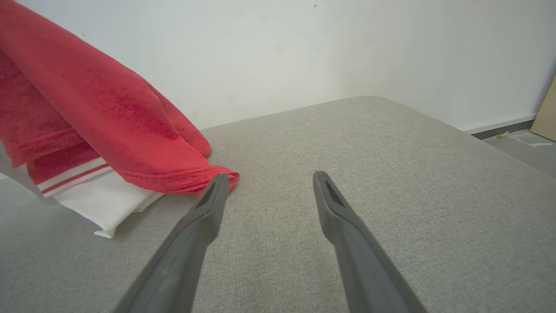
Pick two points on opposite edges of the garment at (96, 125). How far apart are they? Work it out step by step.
Physical span ≈ 15.0 cm
Edge pixels: (55, 193), (130, 70)
Apparent span = sqrt((130 - 55)^2 + (193 - 70)^2) = 144 px
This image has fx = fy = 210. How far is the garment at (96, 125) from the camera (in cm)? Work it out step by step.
Distance = focal length * physical span / apparent span = 210 * 15.0 / 144 = 21.9 cm
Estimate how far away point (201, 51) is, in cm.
55.9
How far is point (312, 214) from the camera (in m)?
0.218
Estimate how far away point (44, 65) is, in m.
0.173
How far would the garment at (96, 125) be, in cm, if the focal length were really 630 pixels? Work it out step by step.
Distance = focal length * physical span / apparent span = 630 * 15.0 / 144 = 65.6 cm
